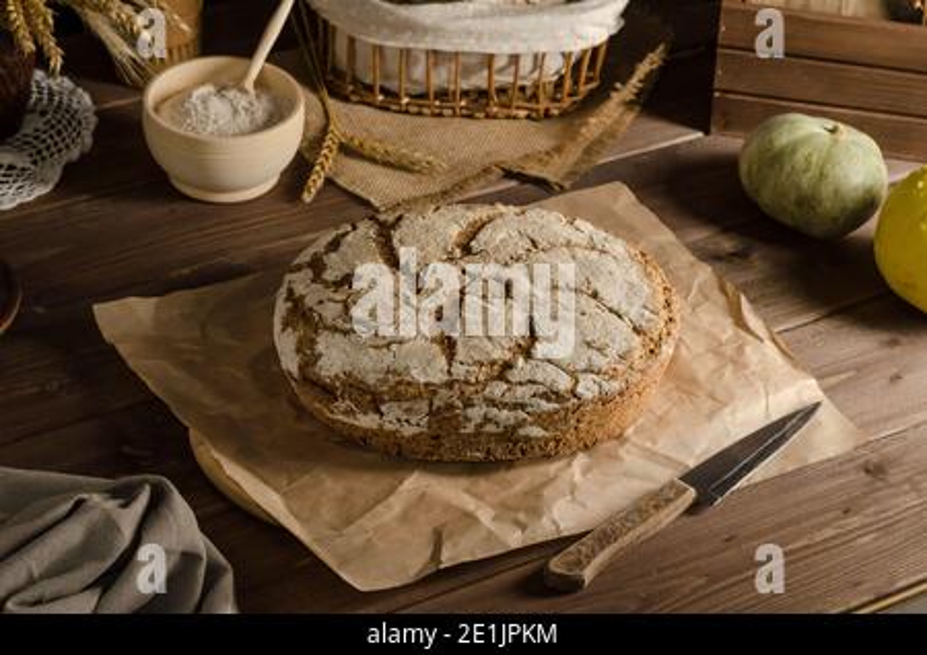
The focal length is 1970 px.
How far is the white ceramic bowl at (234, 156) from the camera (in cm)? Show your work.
Edges: (141, 126), (304, 126)
Real size across the view ≈ 11.5 cm
Size in the image = 304 − 141 = 163 px
Distance = focal length × real size / size in the image = 1970 × 11.5 / 163 = 139.0 cm
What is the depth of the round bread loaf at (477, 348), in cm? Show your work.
Edges: (273, 331), (679, 331)
Real size across the view ≈ 24.9 cm
Size in the image = 679 − 273 = 406 px
Distance = focal length × real size / size in the image = 1970 × 24.9 / 406 = 120.8 cm
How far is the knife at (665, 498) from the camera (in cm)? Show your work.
Edges: (545, 583), (817, 412)
Real size across the view ≈ 19.4 cm
Size in the image = √((817 − 545)² + (583 − 412)²) = 321 px
Distance = focal length × real size / size in the image = 1970 × 19.4 / 321 = 119.1 cm
